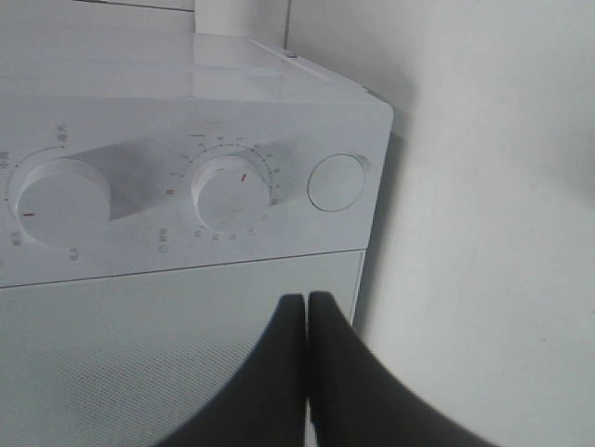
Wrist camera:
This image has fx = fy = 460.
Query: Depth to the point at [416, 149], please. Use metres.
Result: Depth: 0.264 m.
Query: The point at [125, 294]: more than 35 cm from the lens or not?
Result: no
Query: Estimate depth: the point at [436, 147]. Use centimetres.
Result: I'd estimate 24.7 cm.
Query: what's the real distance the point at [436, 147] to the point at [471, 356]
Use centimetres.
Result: About 10.5 cm.
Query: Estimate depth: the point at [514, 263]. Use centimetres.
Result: Roughly 19.7 cm.
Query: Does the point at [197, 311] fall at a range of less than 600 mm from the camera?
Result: yes
